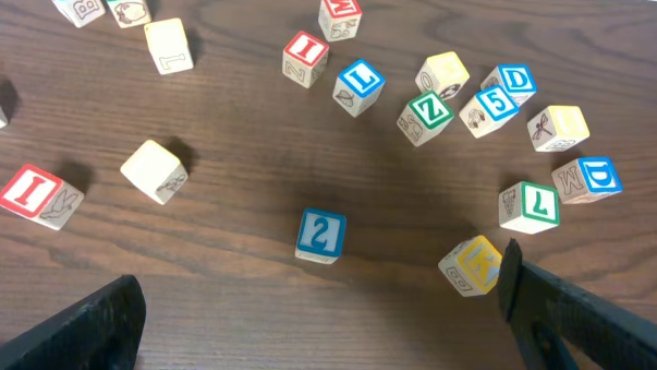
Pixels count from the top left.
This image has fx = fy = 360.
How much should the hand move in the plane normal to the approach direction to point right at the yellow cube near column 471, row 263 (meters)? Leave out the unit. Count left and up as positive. -0.107, -0.087
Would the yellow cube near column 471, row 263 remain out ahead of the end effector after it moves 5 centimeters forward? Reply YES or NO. YES
